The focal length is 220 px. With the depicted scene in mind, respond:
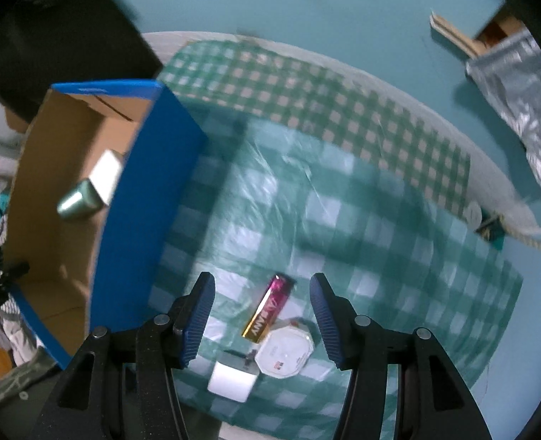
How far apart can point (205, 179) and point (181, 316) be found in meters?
0.179

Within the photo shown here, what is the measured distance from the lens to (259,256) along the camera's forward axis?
22.3cm

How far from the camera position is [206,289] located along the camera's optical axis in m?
0.099

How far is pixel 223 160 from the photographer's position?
9.03 inches

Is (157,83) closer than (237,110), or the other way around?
(157,83)

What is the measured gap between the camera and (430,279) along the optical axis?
8.35 inches

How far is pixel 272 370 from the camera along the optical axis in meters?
0.195

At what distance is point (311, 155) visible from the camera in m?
0.224

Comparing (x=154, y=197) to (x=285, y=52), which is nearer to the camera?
(x=154, y=197)

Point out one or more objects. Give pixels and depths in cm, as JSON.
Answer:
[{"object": "checked cloth", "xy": [377, 249], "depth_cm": 21.8}, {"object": "white octagonal box", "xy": [285, 352], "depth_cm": 19.6}, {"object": "magenta-and-gold tube", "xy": [268, 307], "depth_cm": 20.9}, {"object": "white cube", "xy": [232, 382], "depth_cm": 19.0}]

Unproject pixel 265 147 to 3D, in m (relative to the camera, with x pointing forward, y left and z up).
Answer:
(0.227, 0.005, 0.078)

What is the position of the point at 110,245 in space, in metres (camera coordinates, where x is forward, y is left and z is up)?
(0.131, 0.119, -0.018)

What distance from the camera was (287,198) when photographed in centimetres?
22.5

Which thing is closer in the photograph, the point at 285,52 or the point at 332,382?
the point at 332,382

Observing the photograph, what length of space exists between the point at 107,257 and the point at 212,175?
13.9 centimetres

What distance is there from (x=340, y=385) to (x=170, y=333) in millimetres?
253

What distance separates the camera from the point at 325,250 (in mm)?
221

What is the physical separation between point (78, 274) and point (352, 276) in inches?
14.98
